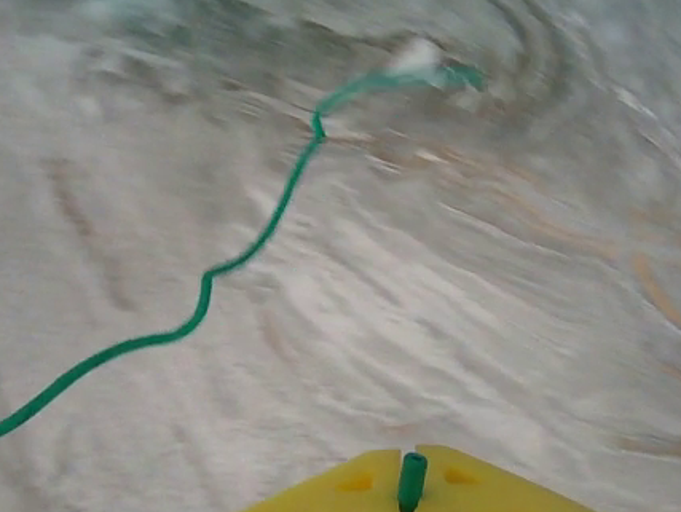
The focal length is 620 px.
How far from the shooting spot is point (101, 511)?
265mm

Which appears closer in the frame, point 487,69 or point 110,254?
point 487,69

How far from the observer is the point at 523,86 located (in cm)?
19.5

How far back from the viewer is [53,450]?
293 mm

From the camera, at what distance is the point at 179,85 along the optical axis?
30.1cm

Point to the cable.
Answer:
[271, 222]

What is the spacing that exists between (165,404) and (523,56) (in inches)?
7.48

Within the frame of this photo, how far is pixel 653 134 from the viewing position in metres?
0.168

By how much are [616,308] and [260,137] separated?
0.158 m

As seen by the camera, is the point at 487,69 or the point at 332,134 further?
the point at 332,134

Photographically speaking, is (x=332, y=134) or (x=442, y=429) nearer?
(x=442, y=429)

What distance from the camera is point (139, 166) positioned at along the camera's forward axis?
304 millimetres

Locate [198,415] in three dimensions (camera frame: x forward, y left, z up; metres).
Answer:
(0.246, 0.054, -0.061)

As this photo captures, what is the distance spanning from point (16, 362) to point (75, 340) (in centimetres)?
4.7

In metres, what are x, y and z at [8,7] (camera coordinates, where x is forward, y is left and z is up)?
(0.428, 0.218, 0.165)

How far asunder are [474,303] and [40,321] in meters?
0.232

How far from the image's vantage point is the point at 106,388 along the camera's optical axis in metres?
0.281

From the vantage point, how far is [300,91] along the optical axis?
9.97 inches
